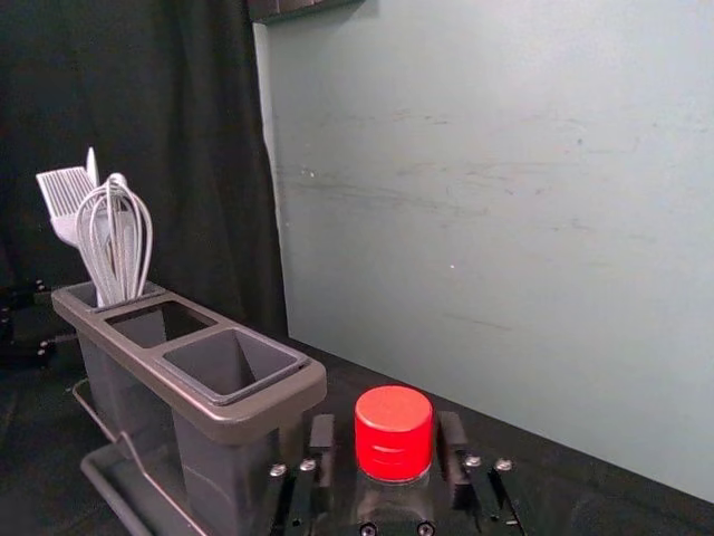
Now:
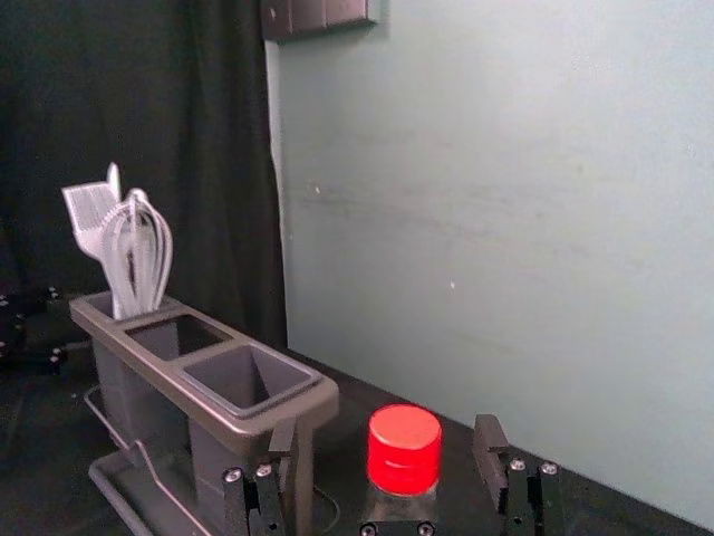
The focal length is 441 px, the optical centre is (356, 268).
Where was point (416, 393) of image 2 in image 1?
[417, 377]
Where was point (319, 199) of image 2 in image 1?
[314, 184]
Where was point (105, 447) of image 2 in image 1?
[97, 440]
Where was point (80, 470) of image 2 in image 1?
[73, 465]
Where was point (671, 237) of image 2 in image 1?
[675, 209]
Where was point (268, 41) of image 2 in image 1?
[256, 23]
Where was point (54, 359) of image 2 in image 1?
[41, 352]
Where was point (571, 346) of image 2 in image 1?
[574, 325]
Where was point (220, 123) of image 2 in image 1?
[210, 109]
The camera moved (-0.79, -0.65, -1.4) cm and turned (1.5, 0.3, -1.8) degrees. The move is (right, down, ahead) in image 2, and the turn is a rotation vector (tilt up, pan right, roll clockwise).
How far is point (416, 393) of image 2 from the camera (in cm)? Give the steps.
Match in image 1: (417, 377)
Lens distortion: small
With the camera's turn undone = (417, 377) rotated by (-1.5, -0.3, 1.8) degrees = (411, 391)
Disparity in x = 411 - 416 = -5 px, too small to triangulate
Depth by eye ~ 88.0 cm
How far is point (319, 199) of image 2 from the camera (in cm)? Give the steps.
Match in image 1: (314, 184)
Lens distortion: small
With the camera's turn undone = (314, 184) rotated by (-1.5, -0.3, 1.8) degrees = (314, 195)
Disparity in x = 314 - 319 = -5 px, too small to triangulate
Depth by eye ~ 92.6 cm
